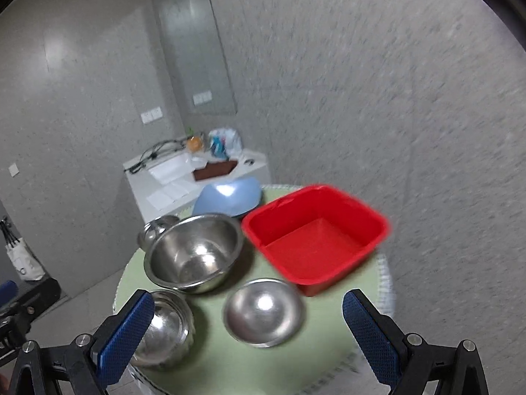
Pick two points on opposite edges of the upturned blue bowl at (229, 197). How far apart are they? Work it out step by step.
Actual span ≈ 17.7 cm
Edge pixels: (198, 196), (262, 196)
Span in pixels = 262 - 198 = 64 px
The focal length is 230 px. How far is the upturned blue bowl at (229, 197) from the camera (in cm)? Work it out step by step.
Depth = focal length * actual span / span in pixels = 230 * 17.7 / 64 = 63.6 cm
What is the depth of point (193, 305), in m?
0.39
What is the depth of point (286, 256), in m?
0.44
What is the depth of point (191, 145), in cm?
143.9
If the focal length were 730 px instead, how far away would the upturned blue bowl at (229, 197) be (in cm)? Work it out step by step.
Depth = focal length * actual span / span in pixels = 730 * 17.7 / 64 = 201.9 cm
